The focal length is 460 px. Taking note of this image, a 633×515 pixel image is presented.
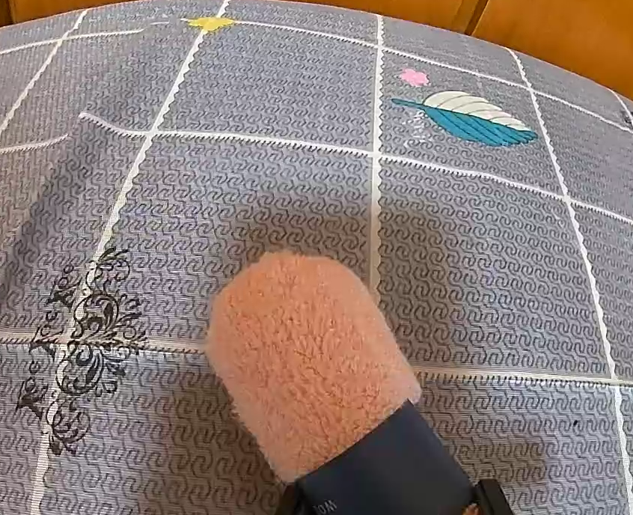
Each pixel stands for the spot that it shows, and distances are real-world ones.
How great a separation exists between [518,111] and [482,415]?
0.643 feet

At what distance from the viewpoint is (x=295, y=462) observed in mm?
98

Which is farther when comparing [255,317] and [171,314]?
[171,314]

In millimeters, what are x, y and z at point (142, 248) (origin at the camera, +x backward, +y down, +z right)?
(-161, -6, -64)

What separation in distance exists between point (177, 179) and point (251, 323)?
0.310 feet

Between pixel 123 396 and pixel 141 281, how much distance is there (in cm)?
4.1

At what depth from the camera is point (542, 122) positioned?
25.3cm

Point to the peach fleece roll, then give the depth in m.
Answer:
(313,364), 0.105 m

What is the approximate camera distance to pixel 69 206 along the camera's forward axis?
0.169 metres

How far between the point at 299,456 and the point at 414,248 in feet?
0.334

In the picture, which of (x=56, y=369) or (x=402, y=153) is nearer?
(x=56, y=369)

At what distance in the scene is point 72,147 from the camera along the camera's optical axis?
0.615ft

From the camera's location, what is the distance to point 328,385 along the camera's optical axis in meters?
0.102

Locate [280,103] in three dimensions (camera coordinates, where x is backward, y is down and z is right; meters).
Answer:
(-0.219, -0.076, -0.020)

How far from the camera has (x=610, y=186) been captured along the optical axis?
23.2 centimetres

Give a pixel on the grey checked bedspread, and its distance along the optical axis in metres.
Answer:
(552,311), 0.169 metres

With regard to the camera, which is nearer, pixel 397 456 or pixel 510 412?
pixel 397 456

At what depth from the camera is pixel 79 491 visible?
10.9 cm

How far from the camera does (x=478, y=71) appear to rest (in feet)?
0.897
